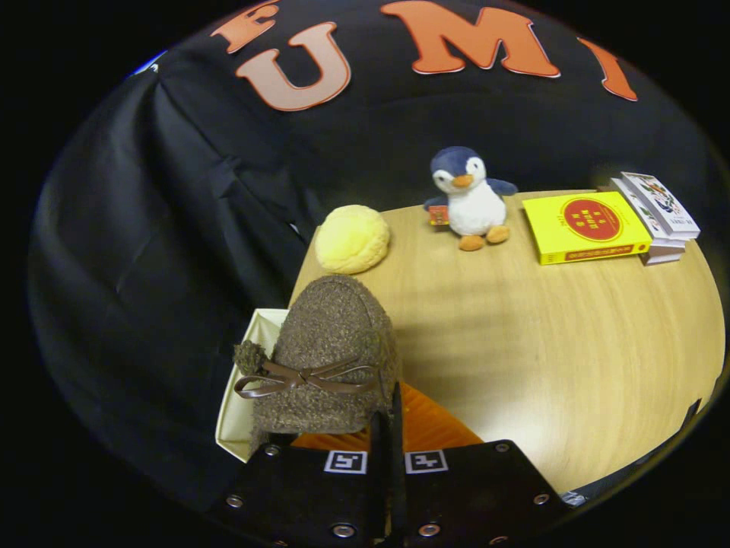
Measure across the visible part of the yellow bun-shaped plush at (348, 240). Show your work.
Actual size: about 16.5 cm
Opposite edges: (314, 253), (389, 226)
Apparent size = sqrt((389 - 314)^2 + (253 - 226)^2) = 80 px
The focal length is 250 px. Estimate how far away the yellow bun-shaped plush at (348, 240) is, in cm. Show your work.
Distance = focal length * actual size / apparent size = 250 * 16.5 / 80 = 51.6 cm
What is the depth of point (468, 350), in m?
0.374
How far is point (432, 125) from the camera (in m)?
0.488
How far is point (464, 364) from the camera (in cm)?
36.1
